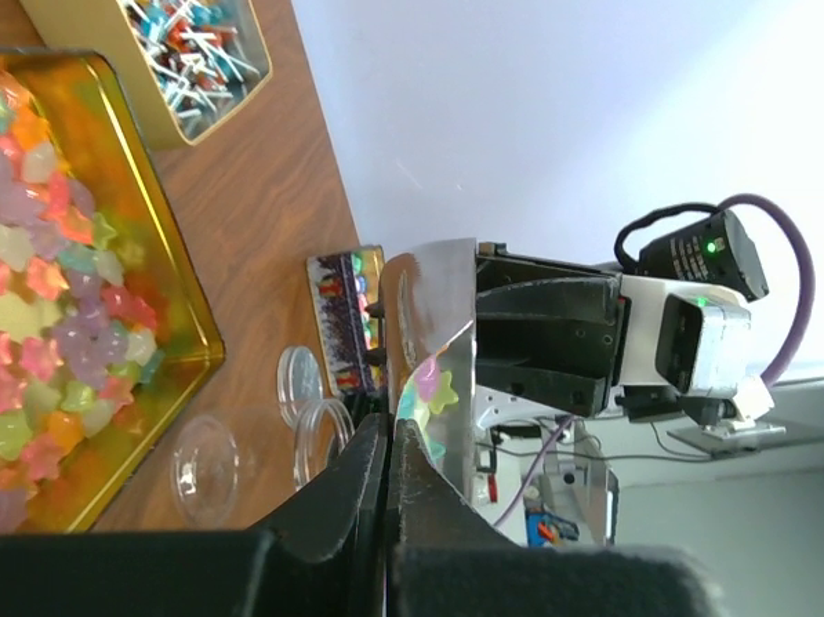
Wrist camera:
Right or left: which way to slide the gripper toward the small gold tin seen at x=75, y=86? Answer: Left
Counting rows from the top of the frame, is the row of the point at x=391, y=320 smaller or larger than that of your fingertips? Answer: Smaller
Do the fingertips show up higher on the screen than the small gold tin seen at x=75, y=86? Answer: No
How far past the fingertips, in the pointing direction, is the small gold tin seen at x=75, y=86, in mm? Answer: 178 millimeters
